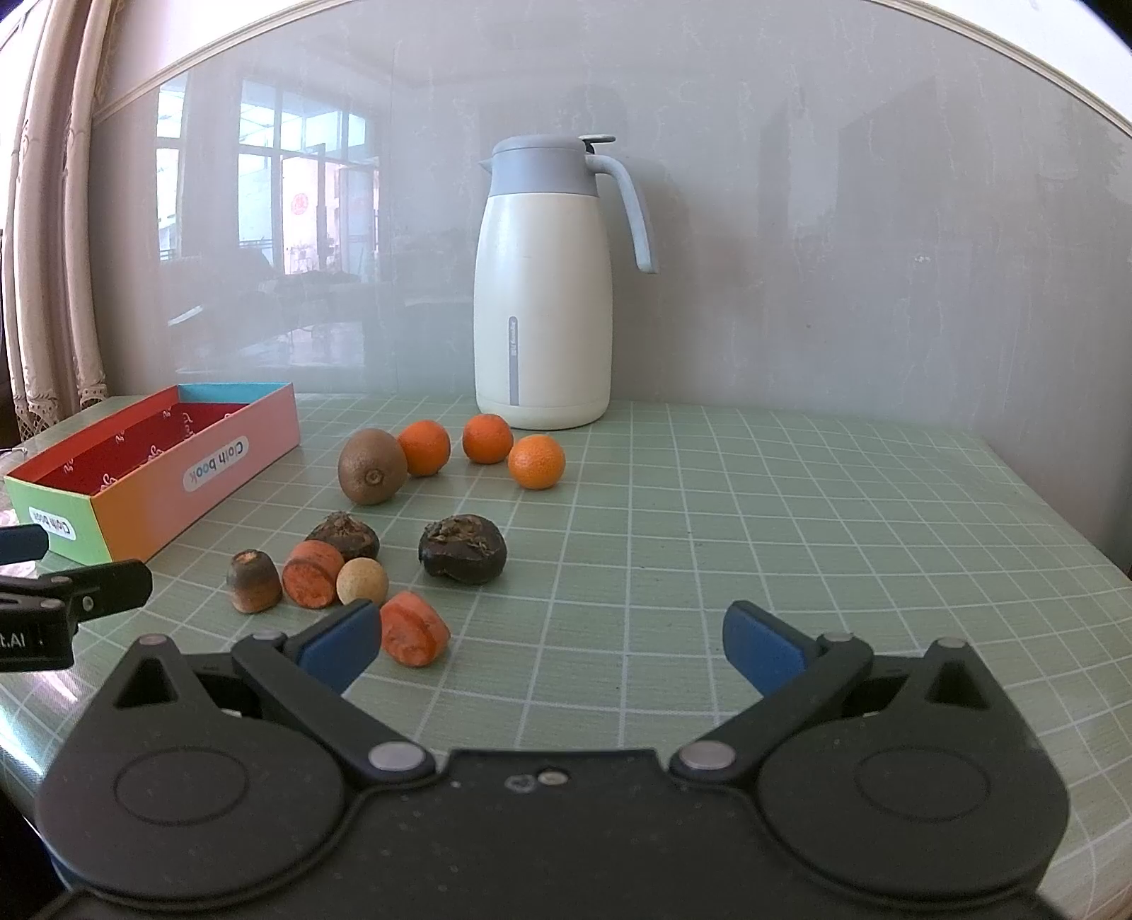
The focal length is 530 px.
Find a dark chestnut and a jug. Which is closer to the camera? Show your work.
Dark chestnut: at (461, 548), depth: about 26.1 cm
Jug: at (544, 279), depth: about 42.6 cm
Comparison: 26.1 < 42.6
Closer to the camera: dark chestnut
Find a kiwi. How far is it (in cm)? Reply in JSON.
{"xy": [371, 461], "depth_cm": 32.9}
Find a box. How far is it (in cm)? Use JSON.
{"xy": [115, 490], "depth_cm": 23.9}
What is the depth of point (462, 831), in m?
0.04
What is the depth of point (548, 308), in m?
0.43
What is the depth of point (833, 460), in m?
0.42
